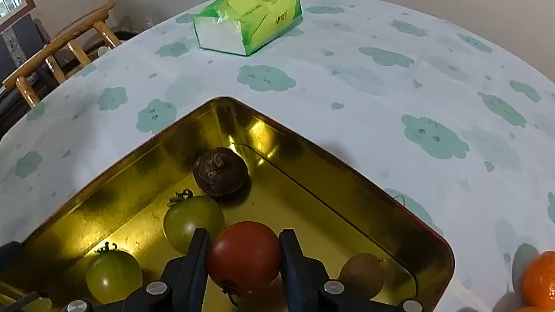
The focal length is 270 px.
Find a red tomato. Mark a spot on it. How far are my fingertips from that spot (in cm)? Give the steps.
Where the fingertips would meet: pixel (245, 242), depth: about 12.9 cm
Red tomato: pixel (245, 257), depth: about 9.9 cm
Forward = object depth - fingertip depth = 9.9 - 12.9 = -3.0 cm
Right of the fingertips: about 0.0 cm
Down from the fingertips: about -0.3 cm
Total distance = sqrt(forward^2 + right^2 + down^2) = sqrt((-3.0)^2 + 0.0^2 + (-0.3)^2) = 3.0 cm
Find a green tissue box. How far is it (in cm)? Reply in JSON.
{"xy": [249, 21], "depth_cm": 28.4}
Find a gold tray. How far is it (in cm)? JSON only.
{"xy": [140, 151], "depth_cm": 16.4}
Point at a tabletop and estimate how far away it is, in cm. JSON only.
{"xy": [375, 99], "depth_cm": 22.2}
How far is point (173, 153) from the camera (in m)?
0.182
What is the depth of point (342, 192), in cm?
13.6
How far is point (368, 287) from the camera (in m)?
0.112
